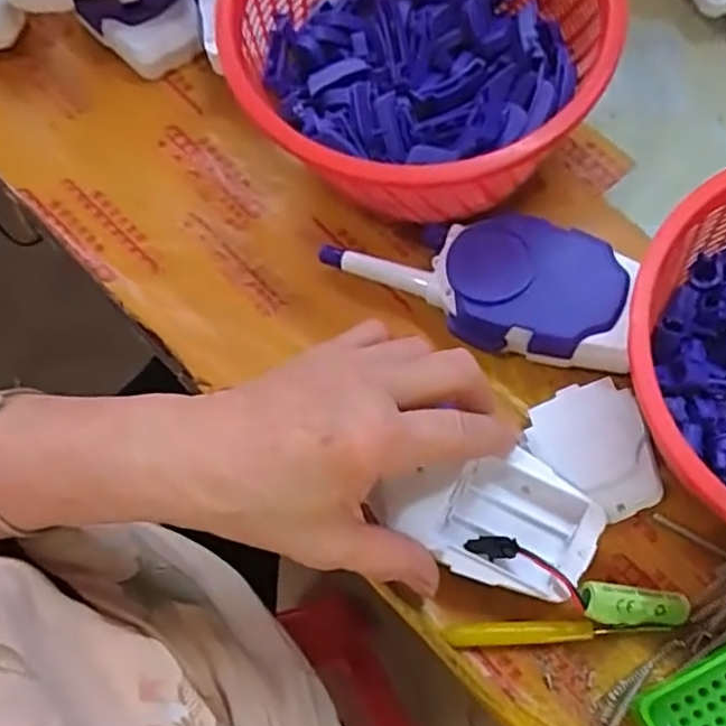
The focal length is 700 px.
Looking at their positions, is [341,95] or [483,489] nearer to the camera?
[483,489]

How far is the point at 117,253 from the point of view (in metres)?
0.416

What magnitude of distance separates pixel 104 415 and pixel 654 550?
24.9cm

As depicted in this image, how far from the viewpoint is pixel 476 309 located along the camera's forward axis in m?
0.343

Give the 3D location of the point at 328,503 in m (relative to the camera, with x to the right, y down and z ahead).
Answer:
(-0.012, 0.054, 0.263)

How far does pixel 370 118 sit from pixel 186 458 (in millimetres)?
206

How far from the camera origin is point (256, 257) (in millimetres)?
402

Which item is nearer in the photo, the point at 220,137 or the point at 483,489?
the point at 483,489

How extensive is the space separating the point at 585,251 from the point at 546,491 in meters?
0.117

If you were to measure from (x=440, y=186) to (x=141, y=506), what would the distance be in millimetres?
184

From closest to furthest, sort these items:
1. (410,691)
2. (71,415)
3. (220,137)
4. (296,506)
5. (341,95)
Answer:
(296,506), (71,415), (341,95), (220,137), (410,691)

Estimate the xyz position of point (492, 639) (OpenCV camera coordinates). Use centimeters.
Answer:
(5.9, 12.6, 29.7)

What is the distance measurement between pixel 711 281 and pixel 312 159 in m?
0.189

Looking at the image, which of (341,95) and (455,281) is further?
(341,95)

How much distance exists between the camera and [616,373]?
338 mm

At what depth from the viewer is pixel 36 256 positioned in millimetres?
1169

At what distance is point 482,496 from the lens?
31.9cm

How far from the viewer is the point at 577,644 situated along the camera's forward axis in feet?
0.974

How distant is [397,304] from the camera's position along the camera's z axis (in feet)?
1.240

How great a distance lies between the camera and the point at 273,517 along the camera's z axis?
0.265m

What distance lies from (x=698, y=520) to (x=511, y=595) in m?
0.098

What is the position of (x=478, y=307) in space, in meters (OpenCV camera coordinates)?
(0.057, -0.025, 0.343)

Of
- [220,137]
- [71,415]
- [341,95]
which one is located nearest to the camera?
[71,415]
